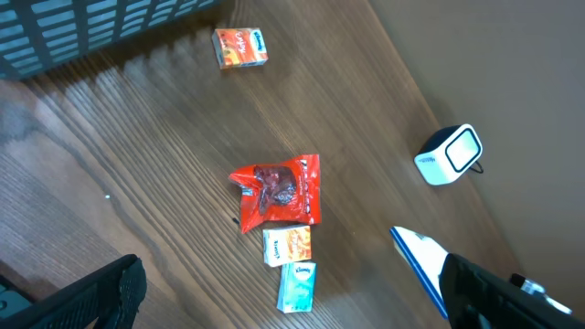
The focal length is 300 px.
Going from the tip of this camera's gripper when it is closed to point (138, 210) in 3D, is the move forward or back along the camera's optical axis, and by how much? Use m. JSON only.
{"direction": "forward", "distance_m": 0.277}

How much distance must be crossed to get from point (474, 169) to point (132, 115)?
0.77 metres

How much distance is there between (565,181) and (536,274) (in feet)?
1.22

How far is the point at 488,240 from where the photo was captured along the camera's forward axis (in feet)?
2.57

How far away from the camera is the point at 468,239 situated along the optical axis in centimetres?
73.8

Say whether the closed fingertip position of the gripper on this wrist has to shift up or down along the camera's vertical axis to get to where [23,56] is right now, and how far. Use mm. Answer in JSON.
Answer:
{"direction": "up", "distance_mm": 129}

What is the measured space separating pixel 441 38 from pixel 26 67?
0.67 meters

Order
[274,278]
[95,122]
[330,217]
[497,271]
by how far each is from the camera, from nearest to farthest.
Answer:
[95,122], [274,278], [330,217], [497,271]

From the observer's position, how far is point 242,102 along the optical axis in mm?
459

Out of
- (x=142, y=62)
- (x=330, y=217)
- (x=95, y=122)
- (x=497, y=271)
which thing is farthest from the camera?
(x=497, y=271)

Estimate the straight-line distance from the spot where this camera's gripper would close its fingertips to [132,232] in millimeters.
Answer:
340

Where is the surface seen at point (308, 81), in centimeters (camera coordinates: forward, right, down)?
(52.8, 2.8, -14.9)

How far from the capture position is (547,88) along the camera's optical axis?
0.55 meters

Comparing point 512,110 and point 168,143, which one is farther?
point 512,110

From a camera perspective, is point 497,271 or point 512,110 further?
point 497,271

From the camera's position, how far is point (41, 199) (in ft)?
1.06

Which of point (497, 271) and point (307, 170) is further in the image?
point (497, 271)

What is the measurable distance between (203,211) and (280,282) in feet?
0.54

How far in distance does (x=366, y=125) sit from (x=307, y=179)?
0.20 metres

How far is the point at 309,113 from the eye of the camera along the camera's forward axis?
523 millimetres

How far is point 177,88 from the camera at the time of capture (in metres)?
0.41

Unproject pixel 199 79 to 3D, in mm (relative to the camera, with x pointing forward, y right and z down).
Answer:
(428, -135, -125)

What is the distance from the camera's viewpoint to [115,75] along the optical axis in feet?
1.22

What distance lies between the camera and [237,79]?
45.9cm

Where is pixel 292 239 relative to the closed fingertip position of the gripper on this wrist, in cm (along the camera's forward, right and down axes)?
(35.0, 0.0, 7.8)

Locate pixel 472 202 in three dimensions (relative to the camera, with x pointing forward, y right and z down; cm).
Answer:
(76.1, 46.3, 9.6)

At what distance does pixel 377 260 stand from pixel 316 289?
0.15m
